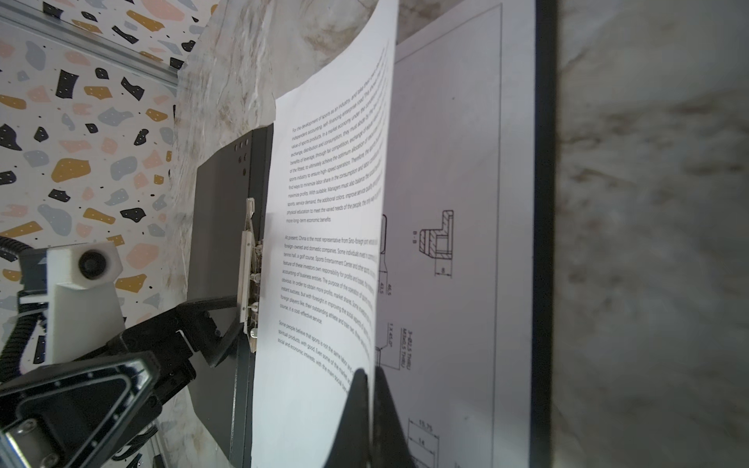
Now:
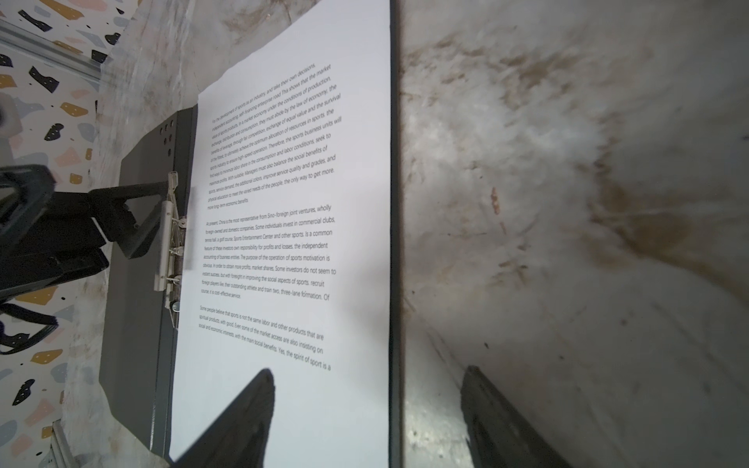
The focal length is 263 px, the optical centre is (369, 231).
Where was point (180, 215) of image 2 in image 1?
[257, 241]
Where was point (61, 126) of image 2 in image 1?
[146, 132]
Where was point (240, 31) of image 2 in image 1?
[327, 50]
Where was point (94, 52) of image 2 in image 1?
[172, 59]
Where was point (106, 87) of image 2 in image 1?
[183, 92]
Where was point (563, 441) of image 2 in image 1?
out of view
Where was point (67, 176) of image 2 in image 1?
[152, 177]
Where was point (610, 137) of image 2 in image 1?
out of view
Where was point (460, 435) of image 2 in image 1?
out of view
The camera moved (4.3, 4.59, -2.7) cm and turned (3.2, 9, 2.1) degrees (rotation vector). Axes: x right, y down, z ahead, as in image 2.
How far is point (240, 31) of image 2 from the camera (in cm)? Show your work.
In image 1: (327, 50)
Lens distortion: small, but non-square pixels can throw off triangulation
Depth by eye ≈ 22.2 cm
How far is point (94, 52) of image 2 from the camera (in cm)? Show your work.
In image 1: (172, 59)
Lens distortion: small, but non-square pixels can throw off triangulation
Depth by eye ≈ 56.9 cm
